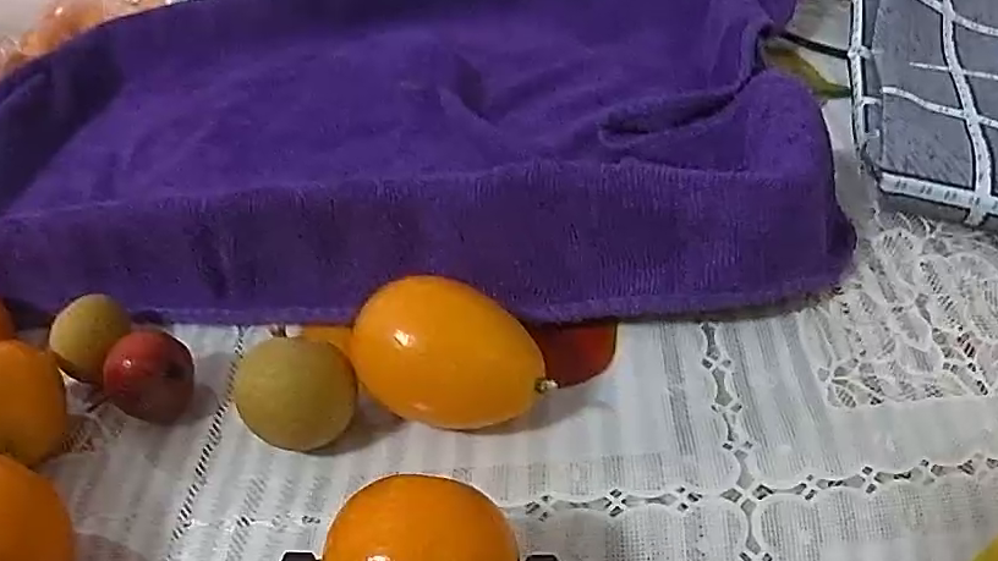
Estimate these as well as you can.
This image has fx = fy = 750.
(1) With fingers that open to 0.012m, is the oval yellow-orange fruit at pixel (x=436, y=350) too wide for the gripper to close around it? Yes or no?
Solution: yes
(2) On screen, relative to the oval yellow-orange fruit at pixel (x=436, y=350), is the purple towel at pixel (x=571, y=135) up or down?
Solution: up
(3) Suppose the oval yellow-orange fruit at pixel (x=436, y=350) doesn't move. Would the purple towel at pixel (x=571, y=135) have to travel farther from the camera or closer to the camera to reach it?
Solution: closer
